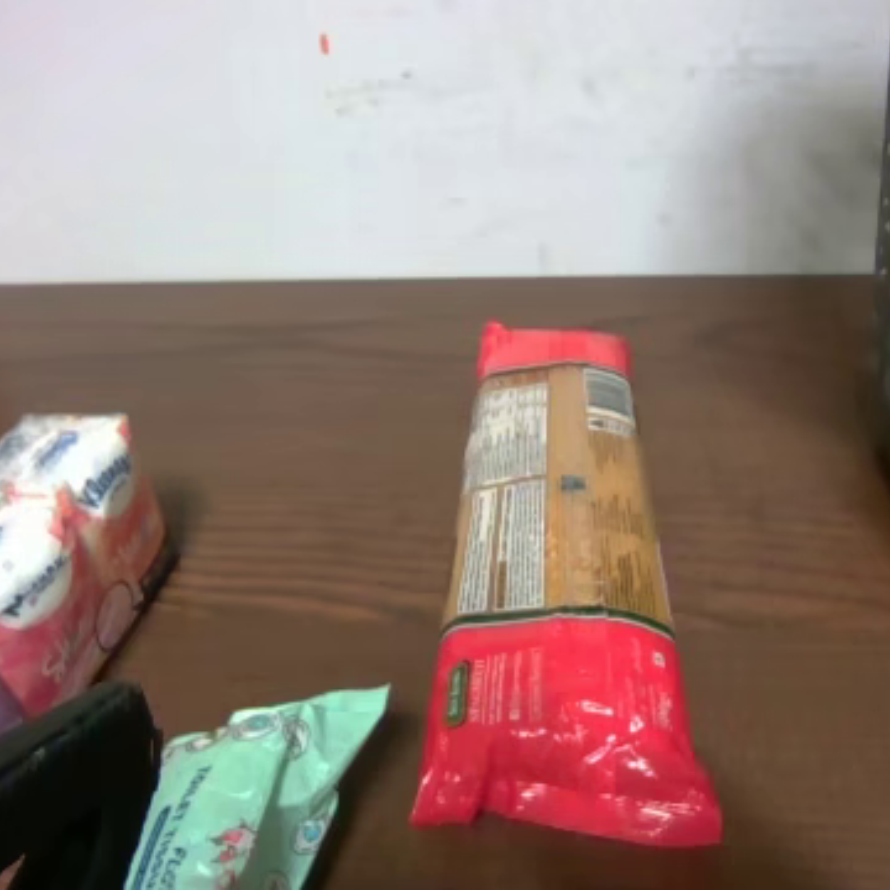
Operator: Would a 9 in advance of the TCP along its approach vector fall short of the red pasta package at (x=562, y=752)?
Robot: No
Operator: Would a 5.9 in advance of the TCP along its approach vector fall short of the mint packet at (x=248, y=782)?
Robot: No
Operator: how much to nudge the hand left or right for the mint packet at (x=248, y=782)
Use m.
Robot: 0.079 m left
